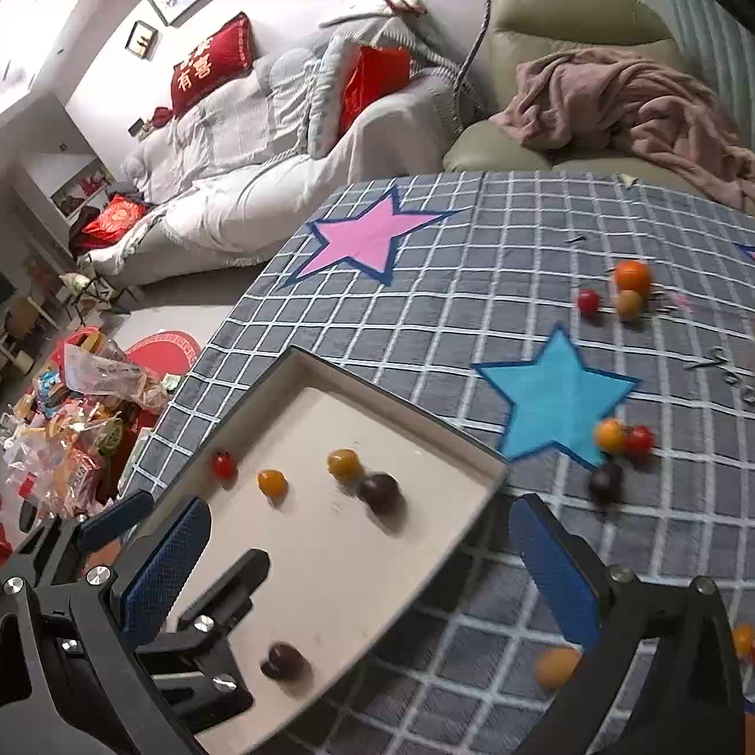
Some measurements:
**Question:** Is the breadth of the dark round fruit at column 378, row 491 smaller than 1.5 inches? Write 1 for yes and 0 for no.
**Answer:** 1

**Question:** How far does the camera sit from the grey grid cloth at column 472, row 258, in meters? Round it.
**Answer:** The depth is 0.34 meters.

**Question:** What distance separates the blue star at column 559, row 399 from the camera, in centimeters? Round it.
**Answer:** Looks like 23 centimeters.

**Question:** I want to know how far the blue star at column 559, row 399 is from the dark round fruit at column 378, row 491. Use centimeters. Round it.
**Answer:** approx 14 centimeters

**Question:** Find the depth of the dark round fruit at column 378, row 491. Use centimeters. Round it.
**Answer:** That's 22 centimeters.

